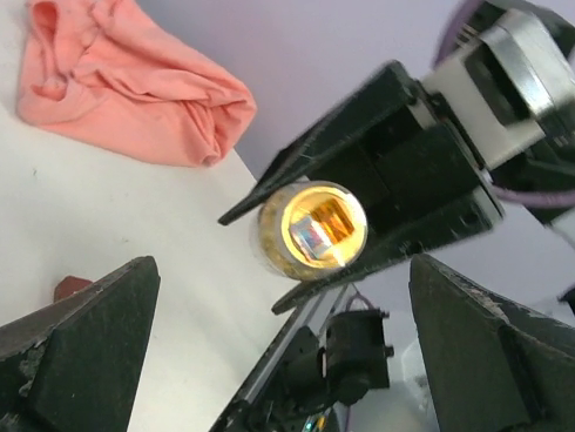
Say the depth of pixel (567, 51). -> ~25.6 cm
Camera distance of pixel (451, 116)? -> ~23.9 cm
How far is pixel (312, 258) from where the picture was taken? -> ~20.9 cm
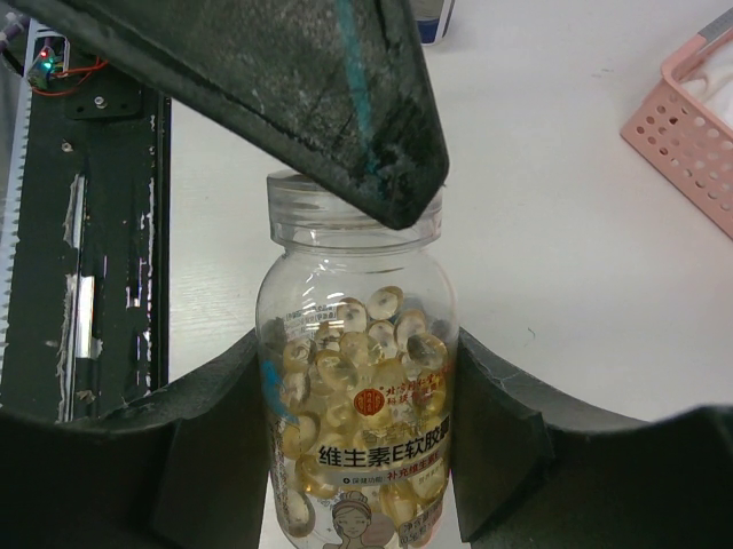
Say the depth of pixel (179, 260). -> ~38.8 cm
Camera distance of pixel (629, 177)? -> ~43.8 cm
How far is pixel (202, 332) from where the picture was taken? -> ~37.0 cm
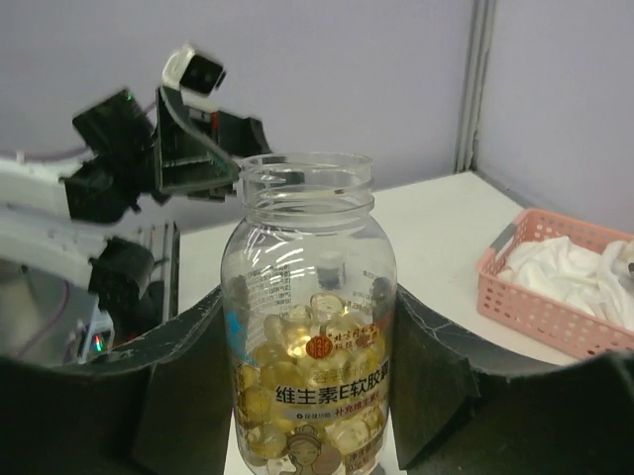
Say the depth of pixel (274, 376). -> ~9.6 cm
Camera distance of pixel (596, 221)? -> ~67.7 cm
How far is pixel (570, 303) from where the picture was taken? -> ~49.0 cm
